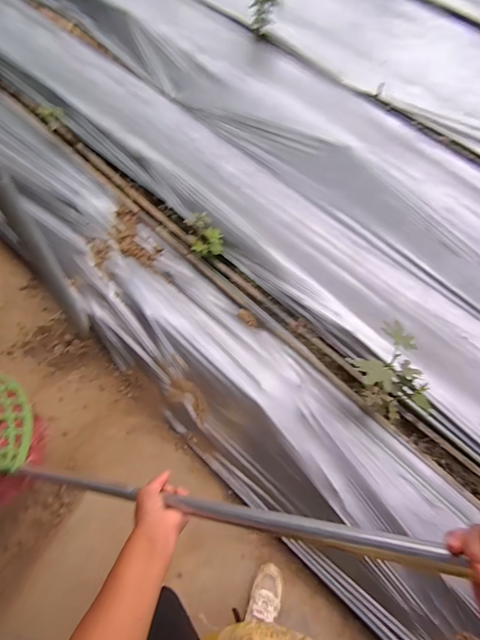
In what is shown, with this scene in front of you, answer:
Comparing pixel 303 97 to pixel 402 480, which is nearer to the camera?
pixel 402 480

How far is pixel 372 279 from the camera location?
6.102 feet

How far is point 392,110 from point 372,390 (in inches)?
75.68

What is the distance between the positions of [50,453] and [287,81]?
2.566 m

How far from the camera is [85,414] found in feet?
4.666

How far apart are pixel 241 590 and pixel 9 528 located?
2.670 feet

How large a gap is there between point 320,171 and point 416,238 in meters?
0.662

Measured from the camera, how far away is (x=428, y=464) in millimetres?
1251

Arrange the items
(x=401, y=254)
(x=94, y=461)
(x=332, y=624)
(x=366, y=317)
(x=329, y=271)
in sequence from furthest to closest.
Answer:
(x=401, y=254)
(x=329, y=271)
(x=366, y=317)
(x=94, y=461)
(x=332, y=624)

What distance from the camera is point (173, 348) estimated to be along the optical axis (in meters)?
1.368

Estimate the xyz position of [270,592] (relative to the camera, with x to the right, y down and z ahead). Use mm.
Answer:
(96, 862, 1138)

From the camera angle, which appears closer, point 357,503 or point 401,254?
point 357,503

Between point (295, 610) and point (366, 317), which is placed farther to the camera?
point (366, 317)

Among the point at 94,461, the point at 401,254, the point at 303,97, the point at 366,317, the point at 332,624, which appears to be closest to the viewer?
the point at 332,624

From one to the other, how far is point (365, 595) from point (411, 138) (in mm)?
2332

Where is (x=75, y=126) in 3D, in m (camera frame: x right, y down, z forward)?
(-0.848, -0.994, 1.851)

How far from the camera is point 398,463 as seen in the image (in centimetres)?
123.5

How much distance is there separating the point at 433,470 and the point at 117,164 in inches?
74.92

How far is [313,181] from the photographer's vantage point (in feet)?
6.882

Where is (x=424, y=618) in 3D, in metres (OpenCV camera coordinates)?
(0.566, 0.914, 1.103)

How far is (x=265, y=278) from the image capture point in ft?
5.262

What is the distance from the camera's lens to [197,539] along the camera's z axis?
1.233m

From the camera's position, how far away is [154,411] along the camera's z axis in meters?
1.401
